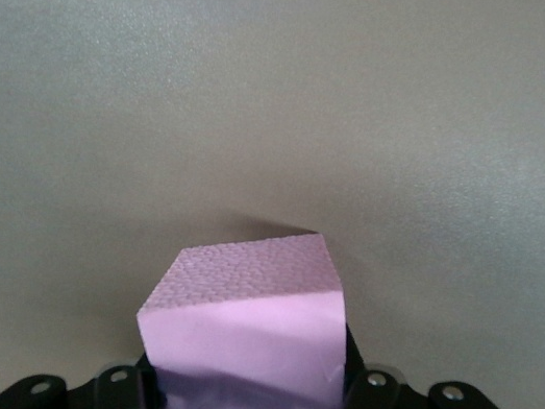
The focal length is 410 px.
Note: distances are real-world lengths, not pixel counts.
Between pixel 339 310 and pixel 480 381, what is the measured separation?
11.7 cm

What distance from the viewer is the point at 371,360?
7.17 inches

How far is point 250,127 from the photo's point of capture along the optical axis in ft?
0.538

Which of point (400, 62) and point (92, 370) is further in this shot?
point (92, 370)

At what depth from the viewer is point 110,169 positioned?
16.8 cm

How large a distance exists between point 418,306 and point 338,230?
0.051m

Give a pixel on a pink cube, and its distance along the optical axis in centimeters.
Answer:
(244,345), 11.5 centimeters

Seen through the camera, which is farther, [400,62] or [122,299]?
[122,299]

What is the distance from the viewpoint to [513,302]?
0.579ft

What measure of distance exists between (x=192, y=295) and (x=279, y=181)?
0.065 m

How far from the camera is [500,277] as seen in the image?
17.4 centimetres

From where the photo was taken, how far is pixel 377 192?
0.551 feet

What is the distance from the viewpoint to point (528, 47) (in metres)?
0.157

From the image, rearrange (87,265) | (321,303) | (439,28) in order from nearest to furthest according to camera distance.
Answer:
(321,303) < (439,28) < (87,265)

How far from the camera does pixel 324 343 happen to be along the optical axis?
0.115 meters

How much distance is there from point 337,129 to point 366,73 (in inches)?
0.98

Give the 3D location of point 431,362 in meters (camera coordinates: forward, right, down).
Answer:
(0.182, 0.073, 0.072)

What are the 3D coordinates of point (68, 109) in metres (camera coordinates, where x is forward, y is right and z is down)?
(0.164, -0.082, -0.039)
